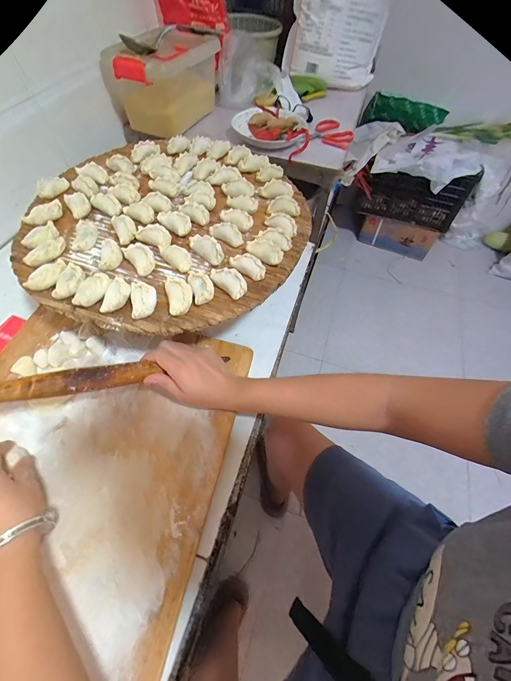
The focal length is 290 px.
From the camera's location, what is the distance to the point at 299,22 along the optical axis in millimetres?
968

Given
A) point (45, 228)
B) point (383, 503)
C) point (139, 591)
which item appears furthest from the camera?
point (383, 503)

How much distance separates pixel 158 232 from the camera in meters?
0.44

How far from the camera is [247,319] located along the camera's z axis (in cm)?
52.6

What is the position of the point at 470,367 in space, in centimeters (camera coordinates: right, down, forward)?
(119.4, 15.2, 163.1)

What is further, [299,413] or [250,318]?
[250,318]

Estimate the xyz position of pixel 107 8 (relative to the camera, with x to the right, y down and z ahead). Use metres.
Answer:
(-0.386, -0.863, 0.766)

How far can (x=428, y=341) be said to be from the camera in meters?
1.58

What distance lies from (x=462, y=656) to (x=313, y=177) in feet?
2.85

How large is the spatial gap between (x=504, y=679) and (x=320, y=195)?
0.89m

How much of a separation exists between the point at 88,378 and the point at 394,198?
5.083ft

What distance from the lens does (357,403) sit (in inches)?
13.92

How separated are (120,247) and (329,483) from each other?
53.3 centimetres

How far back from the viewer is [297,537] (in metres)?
0.97

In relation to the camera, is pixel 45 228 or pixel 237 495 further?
pixel 45 228

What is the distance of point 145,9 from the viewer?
80.7cm

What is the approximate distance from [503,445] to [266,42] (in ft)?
5.12

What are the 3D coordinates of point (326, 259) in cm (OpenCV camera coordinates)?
(37.1, -42.2, 153.2)

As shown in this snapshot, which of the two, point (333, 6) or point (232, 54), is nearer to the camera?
point (232, 54)

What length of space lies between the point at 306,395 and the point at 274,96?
1.02 metres

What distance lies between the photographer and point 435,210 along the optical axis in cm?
136.8

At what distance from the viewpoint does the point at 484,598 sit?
0.23m

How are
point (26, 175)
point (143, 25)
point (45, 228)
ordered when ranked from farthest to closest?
point (143, 25) > point (26, 175) > point (45, 228)
